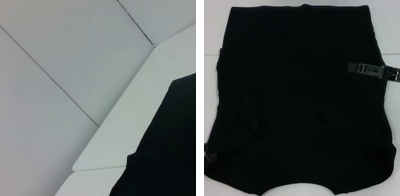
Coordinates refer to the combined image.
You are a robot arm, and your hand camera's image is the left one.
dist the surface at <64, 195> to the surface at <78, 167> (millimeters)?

90 mm

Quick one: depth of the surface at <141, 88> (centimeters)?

94.4 cm

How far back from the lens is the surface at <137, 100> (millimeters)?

891 mm

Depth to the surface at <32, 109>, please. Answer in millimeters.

887 mm

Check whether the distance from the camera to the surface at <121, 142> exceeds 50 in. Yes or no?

No

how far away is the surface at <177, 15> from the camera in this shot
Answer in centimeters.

104.7 cm

